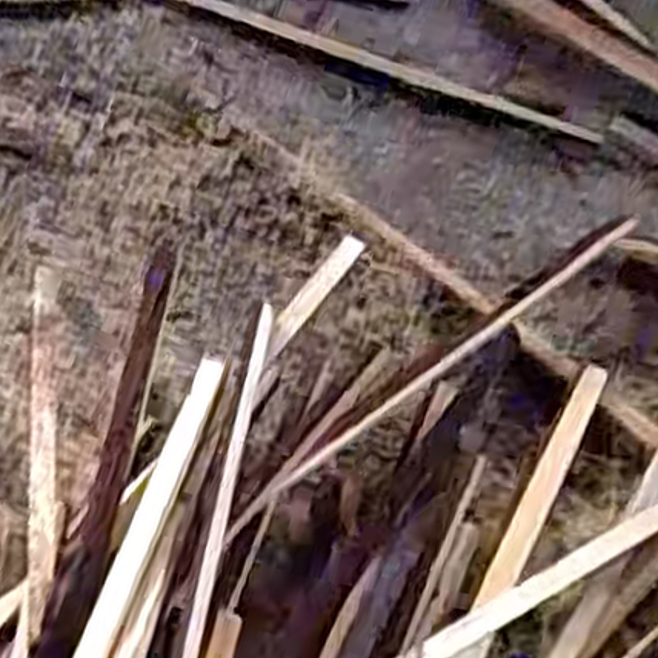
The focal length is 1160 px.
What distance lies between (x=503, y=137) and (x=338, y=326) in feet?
0.837

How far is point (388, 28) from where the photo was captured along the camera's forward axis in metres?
1.124

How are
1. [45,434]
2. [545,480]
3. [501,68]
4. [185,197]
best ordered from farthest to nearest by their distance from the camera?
1. [501,68]
2. [185,197]
3. [545,480]
4. [45,434]

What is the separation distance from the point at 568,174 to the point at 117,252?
1.341 ft

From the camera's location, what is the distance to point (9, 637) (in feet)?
2.434

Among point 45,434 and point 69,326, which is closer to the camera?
point 45,434

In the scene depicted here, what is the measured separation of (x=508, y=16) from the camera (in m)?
1.116

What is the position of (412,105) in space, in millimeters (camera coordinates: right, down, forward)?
(77, -206, 1068)

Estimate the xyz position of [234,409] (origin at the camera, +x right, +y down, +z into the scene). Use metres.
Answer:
(-0.065, 0.055, 0.796)

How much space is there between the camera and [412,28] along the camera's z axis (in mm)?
1129

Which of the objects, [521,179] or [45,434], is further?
[521,179]

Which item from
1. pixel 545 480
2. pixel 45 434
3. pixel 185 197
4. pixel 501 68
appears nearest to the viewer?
pixel 45 434

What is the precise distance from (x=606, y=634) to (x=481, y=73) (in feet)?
1.718

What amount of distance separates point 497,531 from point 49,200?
466mm

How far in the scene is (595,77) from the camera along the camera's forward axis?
3.591 feet

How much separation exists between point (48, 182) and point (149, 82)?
0.473 feet

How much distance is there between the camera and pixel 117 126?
3.304ft

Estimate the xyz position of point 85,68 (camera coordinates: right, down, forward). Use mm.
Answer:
(-224, -239, 1045)

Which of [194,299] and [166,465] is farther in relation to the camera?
[194,299]

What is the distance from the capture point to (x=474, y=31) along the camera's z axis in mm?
1108

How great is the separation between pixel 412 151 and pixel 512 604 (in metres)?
0.419

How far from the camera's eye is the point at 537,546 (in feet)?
2.861

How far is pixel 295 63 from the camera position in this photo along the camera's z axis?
1.094 m
